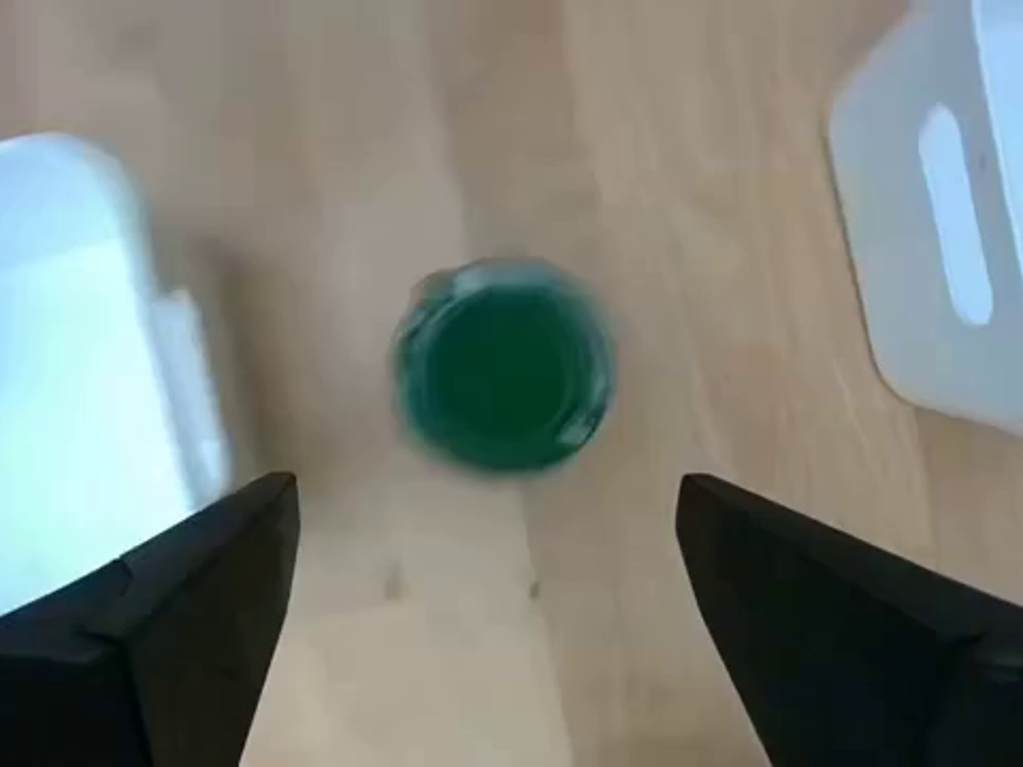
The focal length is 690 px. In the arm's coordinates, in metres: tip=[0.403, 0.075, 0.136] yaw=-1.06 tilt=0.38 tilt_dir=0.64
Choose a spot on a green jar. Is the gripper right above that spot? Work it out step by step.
Green jar: at (501, 367)
Spot straight below the gripper: (487, 488)
Offset right in the image ~ 0.003 m
Offset up in the image ~ 0.024 m
Image right, in the arm's axes = (cos(yaw), sin(yaw)) = (cos(-1.06), sin(-1.06)) = (0.489, -0.872)
Image up, in the arm's axes = (-sin(yaw), cos(yaw)) = (0.872, 0.489)
Move = offset right * image right + offset up * image up = 0.003 * (0.489, -0.872) + 0.024 * (0.872, 0.489) = (0.022, 0.009) m
Target = tip + move = (0.403, 0.075) + (0.022, 0.009) = (0.425, 0.084) m
Length of the move = sqrt(0.022**2 + 0.009**2) = 0.024 m
Lined up (within 0.02 m)? 0.024 >= 0.02, so no
